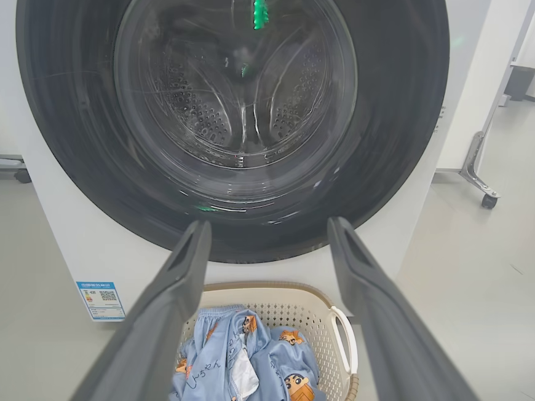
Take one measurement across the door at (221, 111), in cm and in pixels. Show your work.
Real size ~ 46.8 cm
Edge pixels: (31, 111), (438, 111)
Apparent size = 438 - 31 = 407 px
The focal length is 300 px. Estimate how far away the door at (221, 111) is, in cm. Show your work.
Depth = focal length * real size / apparent size = 300 * 46.8 / 407 = 34.5 cm
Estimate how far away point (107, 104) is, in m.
0.36
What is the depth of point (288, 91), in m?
0.42
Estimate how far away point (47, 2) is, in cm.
28.2
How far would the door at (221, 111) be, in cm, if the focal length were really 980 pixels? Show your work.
Depth = focal length * real size / apparent size = 980 * 46.8 / 407 = 112.7 cm
